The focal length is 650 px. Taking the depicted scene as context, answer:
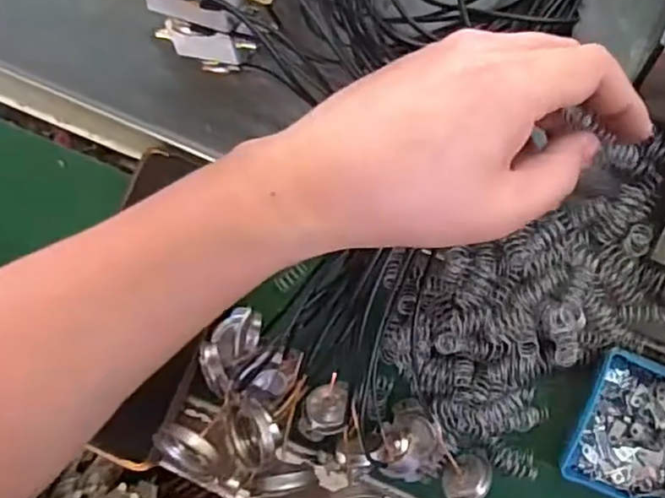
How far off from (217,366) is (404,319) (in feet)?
0.32

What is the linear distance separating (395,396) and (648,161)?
0.584 feet

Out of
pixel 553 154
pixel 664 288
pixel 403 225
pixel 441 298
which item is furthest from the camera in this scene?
pixel 441 298

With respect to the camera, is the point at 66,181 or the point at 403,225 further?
the point at 66,181

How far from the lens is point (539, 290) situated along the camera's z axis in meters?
0.30

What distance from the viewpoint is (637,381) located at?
1.009ft

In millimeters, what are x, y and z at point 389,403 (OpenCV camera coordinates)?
(33, 83, 346)

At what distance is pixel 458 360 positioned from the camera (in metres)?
0.33

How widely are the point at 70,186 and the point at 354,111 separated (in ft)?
0.83

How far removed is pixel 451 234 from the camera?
21.5 centimetres

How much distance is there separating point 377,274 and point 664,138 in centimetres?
15.9

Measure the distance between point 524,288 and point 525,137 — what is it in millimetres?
108

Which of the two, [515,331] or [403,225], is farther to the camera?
[515,331]

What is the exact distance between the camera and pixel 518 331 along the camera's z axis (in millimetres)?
313

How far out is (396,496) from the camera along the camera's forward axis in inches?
13.58

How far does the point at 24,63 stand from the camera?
1.284ft

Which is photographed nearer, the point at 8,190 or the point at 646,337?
the point at 646,337

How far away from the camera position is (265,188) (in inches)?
8.59

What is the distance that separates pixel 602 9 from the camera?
31.8cm

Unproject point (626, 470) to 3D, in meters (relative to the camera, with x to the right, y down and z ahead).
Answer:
(0.151, 0.114, 0.308)

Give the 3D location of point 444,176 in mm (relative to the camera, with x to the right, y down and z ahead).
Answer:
(38, -24, 210)

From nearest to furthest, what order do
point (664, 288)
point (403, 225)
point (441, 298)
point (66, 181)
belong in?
1. point (403, 225)
2. point (664, 288)
3. point (441, 298)
4. point (66, 181)
